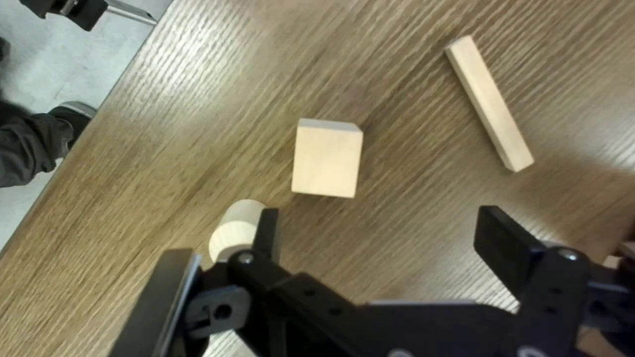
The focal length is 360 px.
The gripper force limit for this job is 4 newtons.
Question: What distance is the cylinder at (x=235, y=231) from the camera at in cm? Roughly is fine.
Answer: Depth: 18 centimetres.

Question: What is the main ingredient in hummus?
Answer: Chickpeas

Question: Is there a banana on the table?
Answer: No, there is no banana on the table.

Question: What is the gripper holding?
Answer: The gripper doesn't appear to be holding anything.

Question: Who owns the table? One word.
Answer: Unknown

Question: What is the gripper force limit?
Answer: 4 newtons

